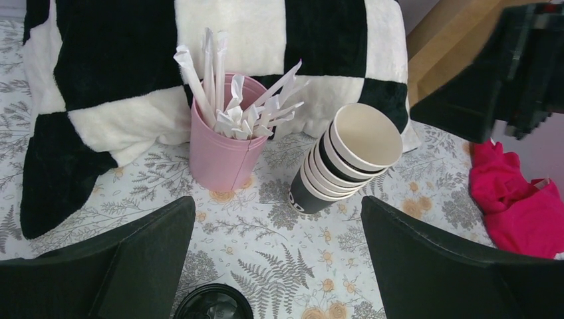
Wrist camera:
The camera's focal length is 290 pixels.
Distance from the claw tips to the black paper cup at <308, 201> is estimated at 11.0 inches.
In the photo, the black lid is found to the left of the gripper.
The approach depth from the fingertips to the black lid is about 0.4 inches.
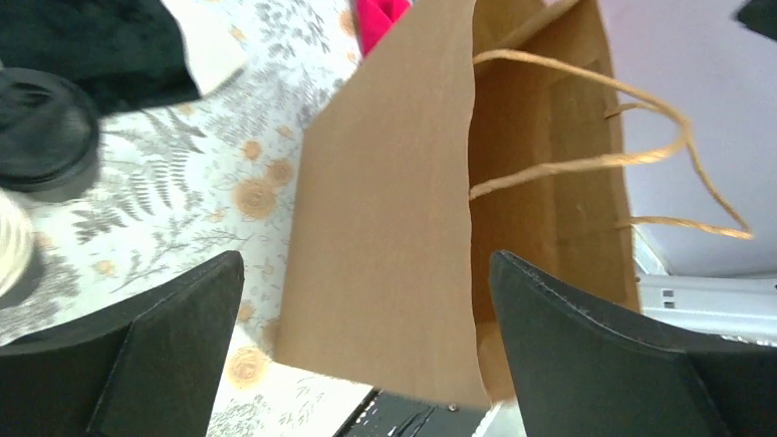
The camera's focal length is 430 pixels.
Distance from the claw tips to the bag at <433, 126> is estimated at 4.5 inches.
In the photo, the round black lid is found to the left of the gripper.
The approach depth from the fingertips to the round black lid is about 5.5 inches.
